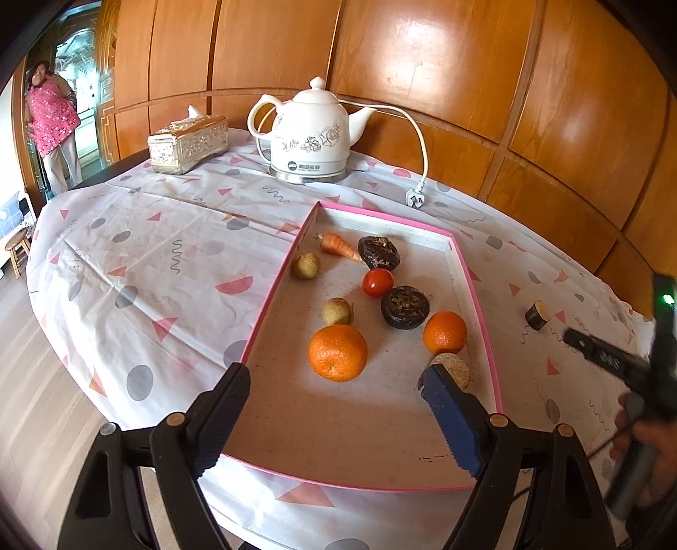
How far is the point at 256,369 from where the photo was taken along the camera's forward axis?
179 millimetres

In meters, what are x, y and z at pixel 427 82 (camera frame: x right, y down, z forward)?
(0.175, -0.408, 0.352)

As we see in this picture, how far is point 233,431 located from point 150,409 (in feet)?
0.233

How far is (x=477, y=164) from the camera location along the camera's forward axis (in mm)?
422

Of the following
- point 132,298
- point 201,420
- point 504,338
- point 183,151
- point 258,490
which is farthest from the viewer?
point 183,151

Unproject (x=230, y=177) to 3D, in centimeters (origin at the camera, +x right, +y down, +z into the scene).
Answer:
(-19.1, -21.1, 40.8)

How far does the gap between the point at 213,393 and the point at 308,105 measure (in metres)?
0.438

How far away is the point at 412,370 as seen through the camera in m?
0.199

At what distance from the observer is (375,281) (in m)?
0.235

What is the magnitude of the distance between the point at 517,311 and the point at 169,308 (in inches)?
15.94

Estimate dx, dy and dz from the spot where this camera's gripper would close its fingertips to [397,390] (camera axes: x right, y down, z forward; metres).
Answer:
(0.047, 0.038, 0.054)

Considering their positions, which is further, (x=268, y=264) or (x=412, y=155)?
(x=412, y=155)

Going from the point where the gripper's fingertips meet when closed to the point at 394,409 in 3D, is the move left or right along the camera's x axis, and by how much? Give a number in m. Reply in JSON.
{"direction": "right", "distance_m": 0.042}

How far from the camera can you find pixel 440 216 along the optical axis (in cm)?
41.4

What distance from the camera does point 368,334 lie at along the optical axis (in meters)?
0.218

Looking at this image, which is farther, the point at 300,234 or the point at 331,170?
the point at 331,170

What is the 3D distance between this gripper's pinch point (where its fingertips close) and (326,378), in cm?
5.0

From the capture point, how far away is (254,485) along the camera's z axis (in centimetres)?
12.7

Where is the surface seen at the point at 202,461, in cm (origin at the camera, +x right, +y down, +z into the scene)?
(-4.1, 5.1, 6.0)

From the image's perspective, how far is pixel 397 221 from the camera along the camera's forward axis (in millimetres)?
318

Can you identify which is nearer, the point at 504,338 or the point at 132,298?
the point at 132,298

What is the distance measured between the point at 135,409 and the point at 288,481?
129mm

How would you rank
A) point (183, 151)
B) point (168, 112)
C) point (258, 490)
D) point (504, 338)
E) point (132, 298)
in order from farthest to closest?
1. point (168, 112)
2. point (183, 151)
3. point (504, 338)
4. point (132, 298)
5. point (258, 490)

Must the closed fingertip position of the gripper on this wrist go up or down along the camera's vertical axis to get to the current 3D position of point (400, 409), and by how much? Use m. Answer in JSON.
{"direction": "down", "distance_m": 0.049}

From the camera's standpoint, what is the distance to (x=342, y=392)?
179 mm

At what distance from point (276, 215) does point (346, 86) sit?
35.4 cm

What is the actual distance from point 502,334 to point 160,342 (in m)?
0.342
